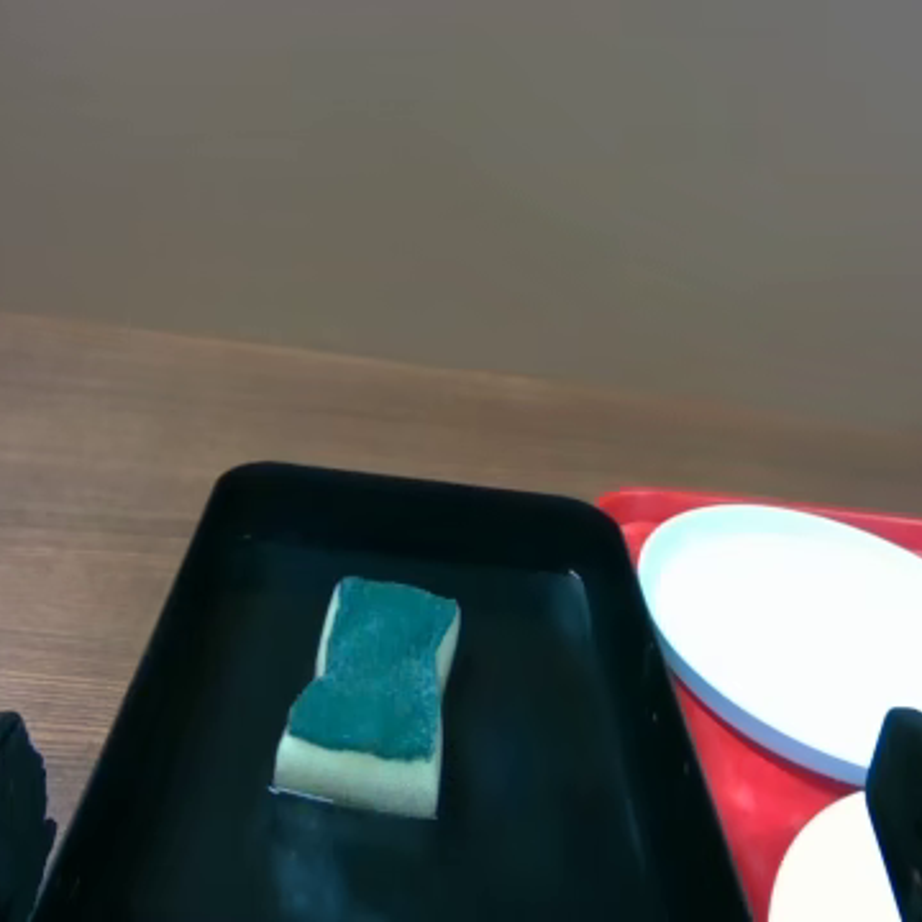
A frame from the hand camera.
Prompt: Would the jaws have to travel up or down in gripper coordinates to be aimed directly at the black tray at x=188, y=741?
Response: down

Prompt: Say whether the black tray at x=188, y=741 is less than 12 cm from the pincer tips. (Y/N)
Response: N.

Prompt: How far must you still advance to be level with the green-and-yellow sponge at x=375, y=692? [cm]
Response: 15.4

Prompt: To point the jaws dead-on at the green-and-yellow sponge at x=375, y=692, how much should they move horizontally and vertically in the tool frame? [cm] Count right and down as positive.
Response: [-2.8, 12.7]

